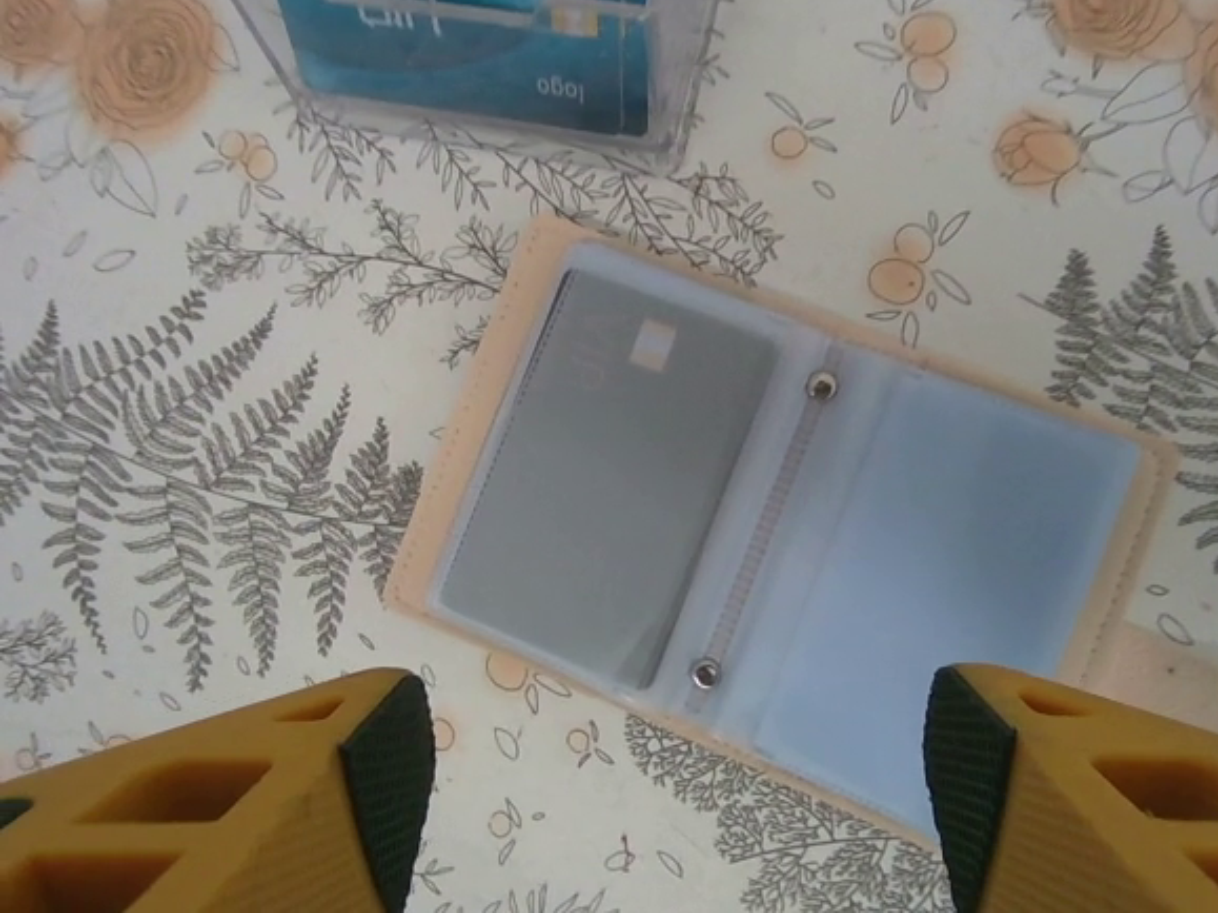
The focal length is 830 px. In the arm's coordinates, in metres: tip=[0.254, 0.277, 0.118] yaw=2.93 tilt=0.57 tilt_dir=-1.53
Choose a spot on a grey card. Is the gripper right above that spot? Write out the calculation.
Grey card: pixel (600, 472)
Spot straight below the gripper: (749, 594)
Offset right in the image ≈ -0.034 m
Offset up in the image ≈ 0.028 m
Image right, in the arm's axes = (cos(yaw), sin(yaw)) = (cos(2.93), sin(2.93)) = (-0.978, 0.210)
Image up, in the arm's axes = (-sin(yaw), cos(yaw)) = (-0.210, -0.978)
Move = offset right · image right + offset up · image up = -0.034 · (-0.978, 0.210) + 0.028 · (-0.210, -0.978) = (0.027, -0.035) m
Goal = tip + move = (0.254, 0.277) + (0.027, -0.035) = (0.281, 0.242) m
Length of the move = √(0.027² + (-0.035)²) = 0.044 m
Lined up (within 0.02 m)? 0.044 ≥ 0.02, so no
